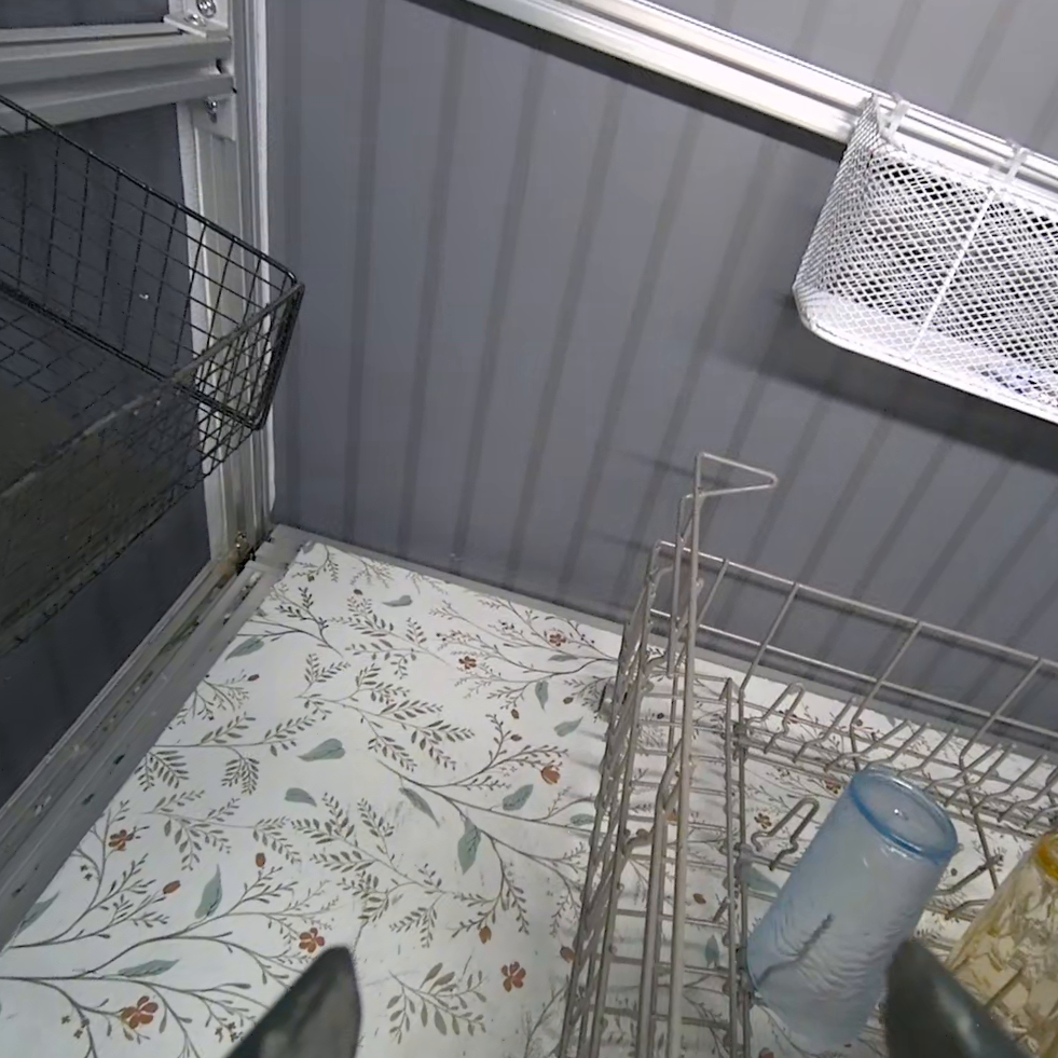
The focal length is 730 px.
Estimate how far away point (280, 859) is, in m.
0.482
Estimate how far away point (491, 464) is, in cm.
68.3
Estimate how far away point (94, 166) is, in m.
0.416
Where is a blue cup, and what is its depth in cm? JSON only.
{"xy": [868, 874], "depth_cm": 40.9}
